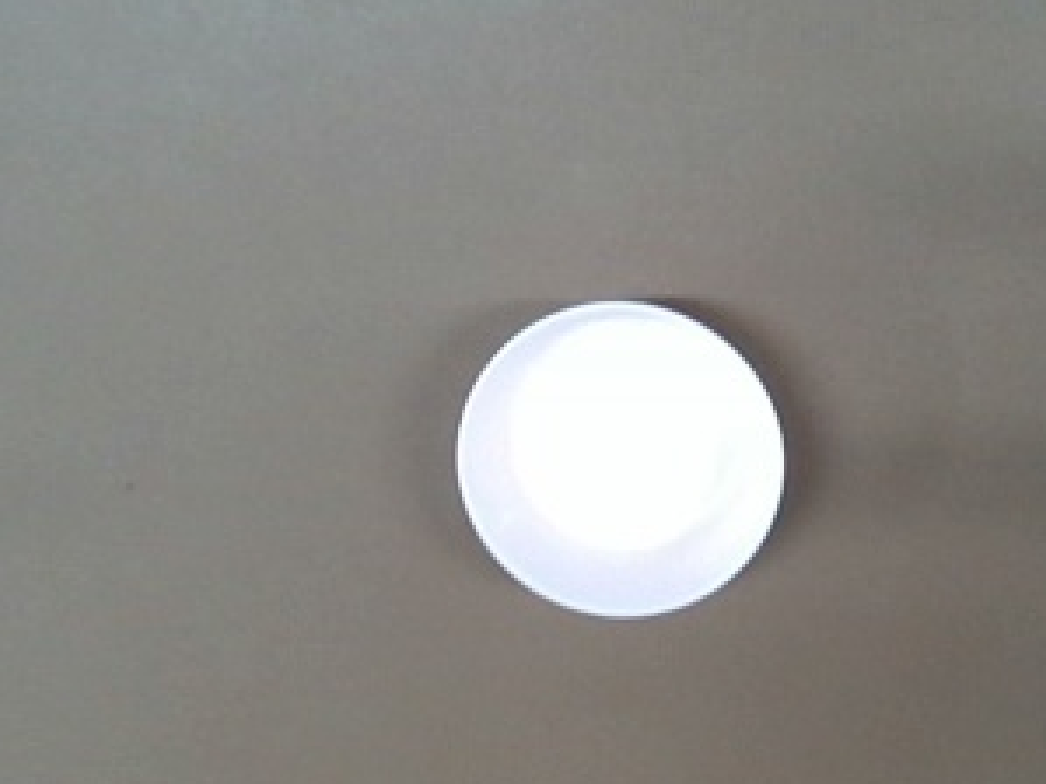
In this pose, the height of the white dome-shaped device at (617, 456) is 31 mm.
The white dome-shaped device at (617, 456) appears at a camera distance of 537 mm.
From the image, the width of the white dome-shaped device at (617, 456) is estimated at 121 mm.
